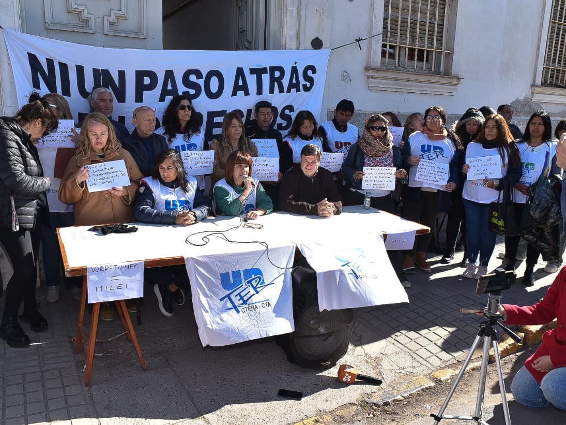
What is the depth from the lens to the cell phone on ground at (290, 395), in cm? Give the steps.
Edge pixels: (277, 392), (302, 396)
Physical size across the line of sight ≈ 17.4 cm
Apparent size = sqrt((302 - 277)^2 + (396 - 392)^2) = 25 px
Focal length ≈ 470 px
Depth = focal length * physical size / apparent size = 470 * 17.4 / 25 = 327.1 cm
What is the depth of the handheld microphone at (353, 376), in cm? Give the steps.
Edge pixels: (339, 365), (381, 384)
Physical size across the line of sight ≈ 32.8 cm
Apparent size = sqrt((381 - 339)^2 + (384 - 365)^2) = 46 px
Depth = focal length * physical size / apparent size = 470 * 32.8 / 46 = 335.1 cm
